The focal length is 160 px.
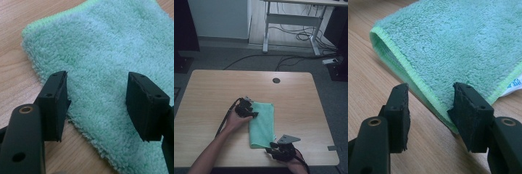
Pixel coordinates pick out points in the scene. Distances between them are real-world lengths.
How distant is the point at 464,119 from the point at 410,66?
0.06 meters

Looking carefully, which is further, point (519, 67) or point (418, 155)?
point (519, 67)

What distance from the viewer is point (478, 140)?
75mm

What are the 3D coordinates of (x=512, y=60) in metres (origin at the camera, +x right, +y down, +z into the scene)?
(0.060, -0.021, 0.131)

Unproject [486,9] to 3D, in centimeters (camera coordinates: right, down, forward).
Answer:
(5.1, -7.7, 16.3)

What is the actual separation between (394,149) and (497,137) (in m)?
0.05

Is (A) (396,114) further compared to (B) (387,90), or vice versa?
(B) (387,90)

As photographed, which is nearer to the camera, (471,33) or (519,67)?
(519,67)

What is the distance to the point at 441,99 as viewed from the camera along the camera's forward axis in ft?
0.39

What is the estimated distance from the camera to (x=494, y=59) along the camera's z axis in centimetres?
13.4

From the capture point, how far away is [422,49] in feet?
0.44

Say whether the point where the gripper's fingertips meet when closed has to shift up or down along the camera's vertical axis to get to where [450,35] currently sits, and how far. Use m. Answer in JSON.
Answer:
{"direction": "up", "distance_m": 0.056}

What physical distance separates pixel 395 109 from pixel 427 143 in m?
0.05

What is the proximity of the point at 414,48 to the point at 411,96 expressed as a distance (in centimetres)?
4.1

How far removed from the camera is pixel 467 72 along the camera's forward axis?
0.426ft

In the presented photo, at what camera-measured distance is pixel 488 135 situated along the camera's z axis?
0.07 metres

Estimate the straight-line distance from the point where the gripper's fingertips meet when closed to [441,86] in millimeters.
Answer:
16

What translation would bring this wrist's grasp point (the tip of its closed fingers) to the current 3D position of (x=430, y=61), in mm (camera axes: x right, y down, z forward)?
(0, -30, 19)

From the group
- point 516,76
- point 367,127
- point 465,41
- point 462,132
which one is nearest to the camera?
point 367,127

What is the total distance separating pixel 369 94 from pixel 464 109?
3.39 inches

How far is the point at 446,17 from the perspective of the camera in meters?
0.15

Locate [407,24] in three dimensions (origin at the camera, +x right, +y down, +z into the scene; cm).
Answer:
(-2.5, -5.6, 13.9)

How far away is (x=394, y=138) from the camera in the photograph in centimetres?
7.3

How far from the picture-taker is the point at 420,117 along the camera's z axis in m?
0.12

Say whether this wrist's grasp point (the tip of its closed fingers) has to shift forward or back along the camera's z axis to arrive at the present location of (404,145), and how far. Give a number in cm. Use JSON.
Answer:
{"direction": "back", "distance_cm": 3.7}

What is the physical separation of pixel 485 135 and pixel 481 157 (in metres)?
0.03

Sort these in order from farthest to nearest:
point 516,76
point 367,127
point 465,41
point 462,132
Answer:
1. point 465,41
2. point 516,76
3. point 462,132
4. point 367,127
